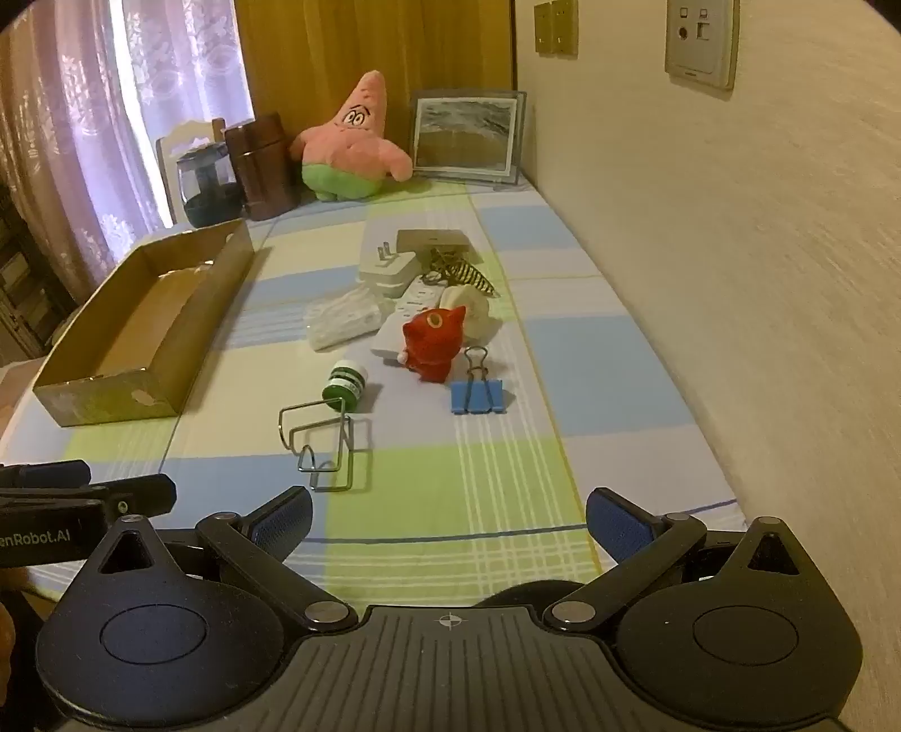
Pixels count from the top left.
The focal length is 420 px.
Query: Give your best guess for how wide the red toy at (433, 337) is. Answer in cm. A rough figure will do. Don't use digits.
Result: four centimetres
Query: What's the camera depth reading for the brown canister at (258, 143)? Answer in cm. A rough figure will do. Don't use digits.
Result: fifty-nine centimetres
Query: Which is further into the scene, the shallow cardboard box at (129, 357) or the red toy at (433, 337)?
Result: the shallow cardboard box
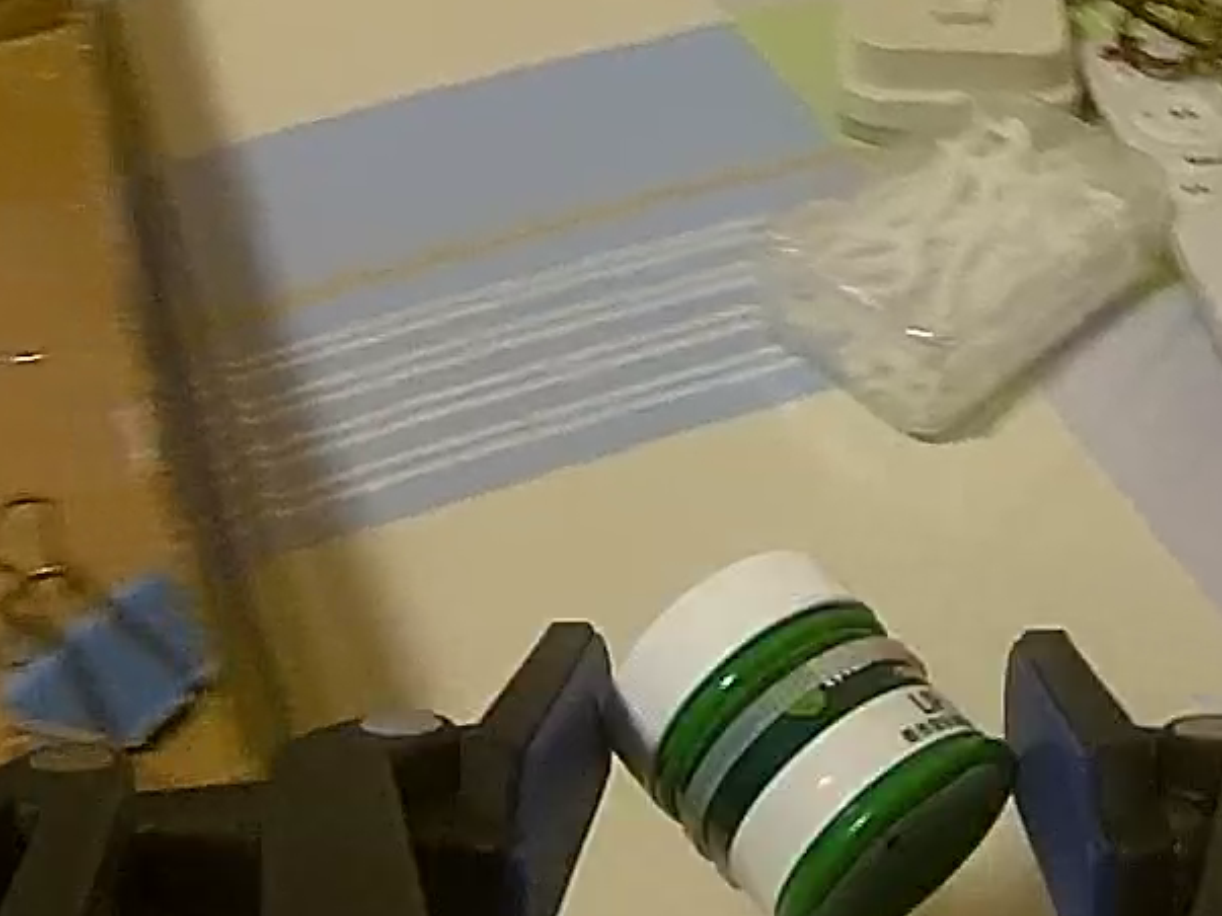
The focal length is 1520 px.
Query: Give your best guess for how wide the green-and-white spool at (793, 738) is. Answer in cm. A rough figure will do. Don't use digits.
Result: four centimetres
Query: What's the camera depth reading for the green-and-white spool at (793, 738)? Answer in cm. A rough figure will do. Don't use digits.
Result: thirteen centimetres
